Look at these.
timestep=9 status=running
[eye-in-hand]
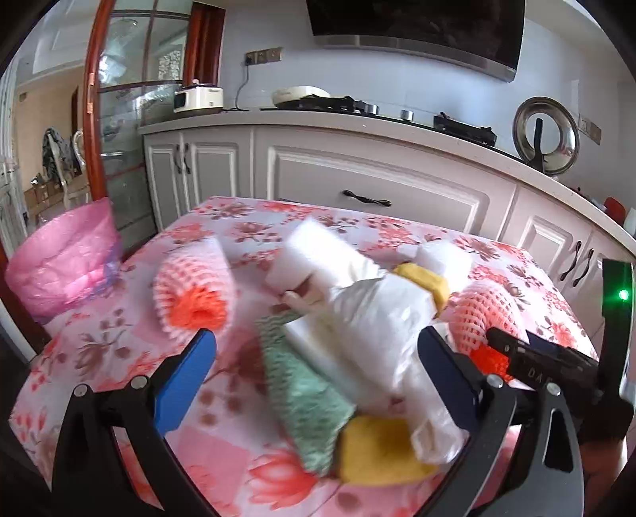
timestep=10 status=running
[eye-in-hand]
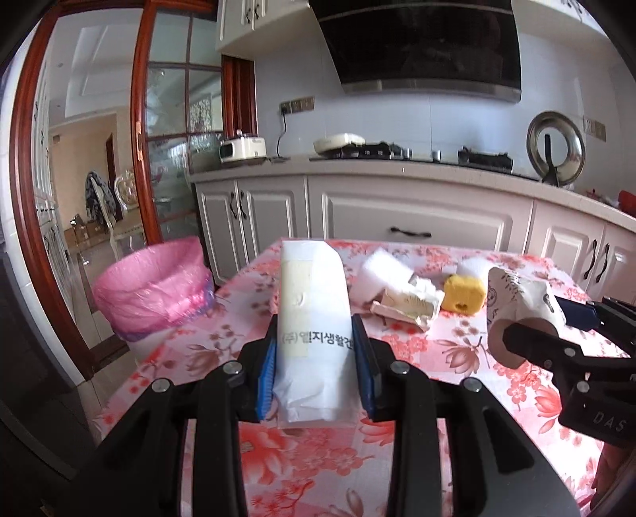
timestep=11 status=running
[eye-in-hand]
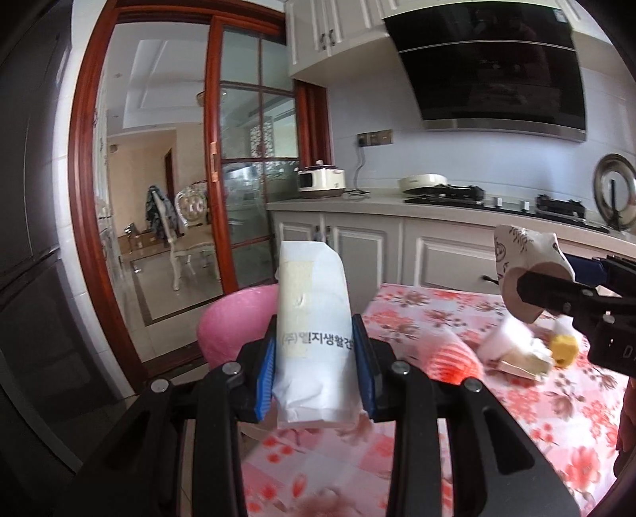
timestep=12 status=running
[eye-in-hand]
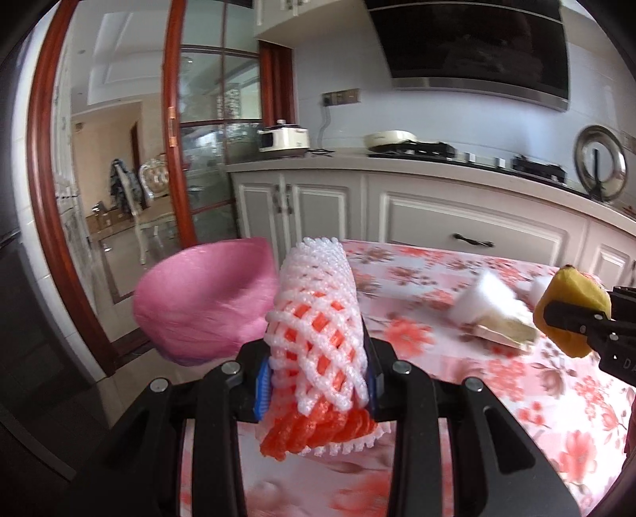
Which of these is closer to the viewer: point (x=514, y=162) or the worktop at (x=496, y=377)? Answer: worktop at (x=496, y=377)
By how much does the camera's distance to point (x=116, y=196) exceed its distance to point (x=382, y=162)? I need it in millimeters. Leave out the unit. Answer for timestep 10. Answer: 1800
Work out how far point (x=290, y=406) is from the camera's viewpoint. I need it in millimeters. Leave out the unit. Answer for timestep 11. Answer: 77
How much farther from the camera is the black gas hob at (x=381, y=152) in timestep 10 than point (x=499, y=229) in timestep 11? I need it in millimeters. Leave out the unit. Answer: 705
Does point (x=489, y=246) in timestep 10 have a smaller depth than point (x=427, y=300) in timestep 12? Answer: no
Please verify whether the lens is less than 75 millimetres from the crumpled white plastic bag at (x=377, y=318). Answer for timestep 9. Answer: no
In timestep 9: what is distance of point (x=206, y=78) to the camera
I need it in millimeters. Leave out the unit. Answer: 1124
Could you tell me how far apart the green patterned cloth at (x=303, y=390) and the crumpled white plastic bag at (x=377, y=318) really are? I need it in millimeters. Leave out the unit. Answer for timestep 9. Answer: 67
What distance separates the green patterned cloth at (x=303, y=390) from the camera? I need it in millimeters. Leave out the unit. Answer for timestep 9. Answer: 143
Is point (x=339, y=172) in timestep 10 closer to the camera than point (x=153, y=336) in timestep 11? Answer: yes
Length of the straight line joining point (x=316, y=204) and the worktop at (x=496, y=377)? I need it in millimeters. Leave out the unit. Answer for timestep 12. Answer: 837
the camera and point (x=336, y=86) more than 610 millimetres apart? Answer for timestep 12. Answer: yes
